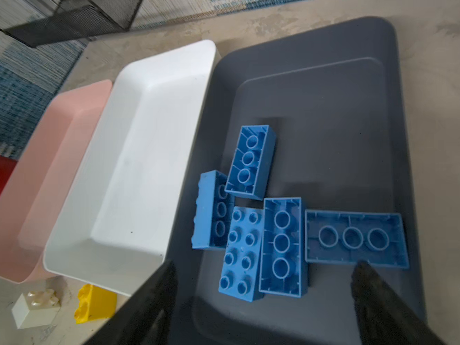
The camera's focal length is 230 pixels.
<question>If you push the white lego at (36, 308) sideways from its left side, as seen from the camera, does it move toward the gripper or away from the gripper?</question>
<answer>toward the gripper</answer>
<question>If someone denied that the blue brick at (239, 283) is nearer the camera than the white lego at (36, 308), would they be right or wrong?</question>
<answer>wrong</answer>
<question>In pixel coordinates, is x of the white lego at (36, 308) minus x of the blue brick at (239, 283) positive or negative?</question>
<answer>negative</answer>
